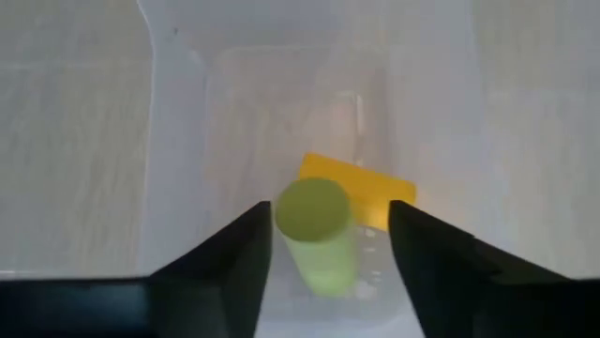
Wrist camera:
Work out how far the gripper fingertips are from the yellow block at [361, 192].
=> 0.052 m.
